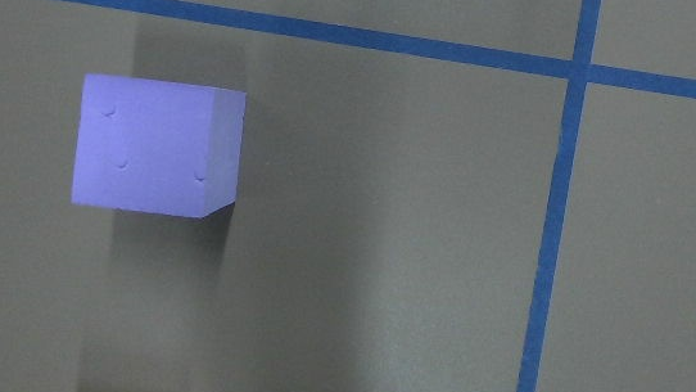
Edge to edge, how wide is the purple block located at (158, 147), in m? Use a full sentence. From the image, the width of the purple block located at (158, 147) is estimated at 0.080 metres.
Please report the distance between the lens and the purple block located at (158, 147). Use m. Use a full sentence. In camera coordinates, the purple block located at (158, 147) has a depth of 0.272 metres.
